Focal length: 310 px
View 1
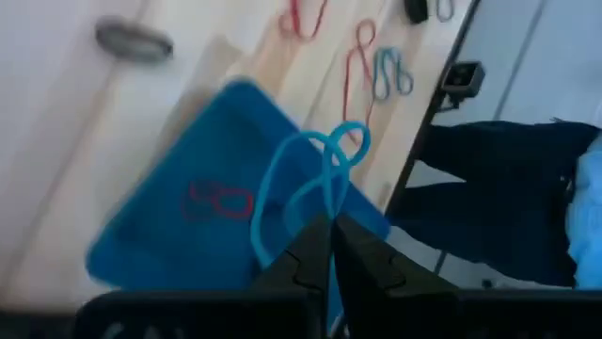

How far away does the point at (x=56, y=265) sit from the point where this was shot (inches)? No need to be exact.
10 inches
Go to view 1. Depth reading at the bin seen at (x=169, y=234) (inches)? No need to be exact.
12 inches
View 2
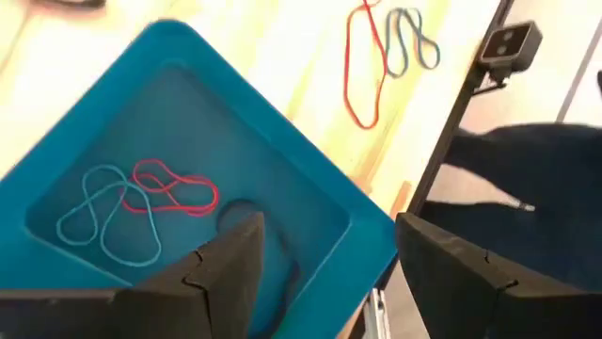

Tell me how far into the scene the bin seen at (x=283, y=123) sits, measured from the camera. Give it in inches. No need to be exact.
9 inches
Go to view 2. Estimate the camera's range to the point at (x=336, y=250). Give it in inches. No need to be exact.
13 inches
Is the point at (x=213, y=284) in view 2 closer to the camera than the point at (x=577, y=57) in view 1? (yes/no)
Yes
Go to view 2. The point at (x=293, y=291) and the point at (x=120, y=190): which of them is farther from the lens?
The point at (x=293, y=291)
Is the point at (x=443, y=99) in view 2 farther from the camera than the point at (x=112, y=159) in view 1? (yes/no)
Yes
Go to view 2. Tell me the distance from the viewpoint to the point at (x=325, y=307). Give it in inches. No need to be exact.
11 inches
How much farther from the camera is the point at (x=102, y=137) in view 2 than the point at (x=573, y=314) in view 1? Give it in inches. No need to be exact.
7 inches
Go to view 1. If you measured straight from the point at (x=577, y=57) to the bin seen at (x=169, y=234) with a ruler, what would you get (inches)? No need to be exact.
136 inches
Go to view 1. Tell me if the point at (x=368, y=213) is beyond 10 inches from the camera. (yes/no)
Yes
